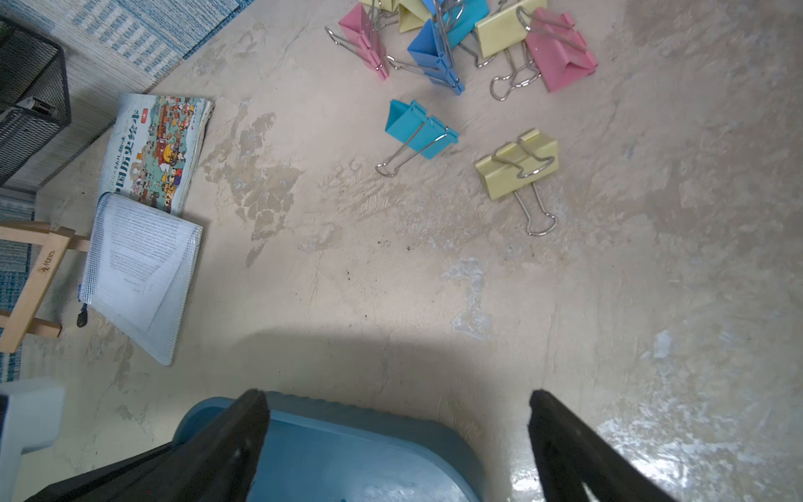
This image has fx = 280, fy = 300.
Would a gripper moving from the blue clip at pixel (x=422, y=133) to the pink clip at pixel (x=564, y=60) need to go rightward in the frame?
yes
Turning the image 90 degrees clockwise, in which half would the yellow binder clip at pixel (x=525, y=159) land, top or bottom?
bottom
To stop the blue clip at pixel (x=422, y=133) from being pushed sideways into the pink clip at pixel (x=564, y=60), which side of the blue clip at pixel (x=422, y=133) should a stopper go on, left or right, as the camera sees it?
right
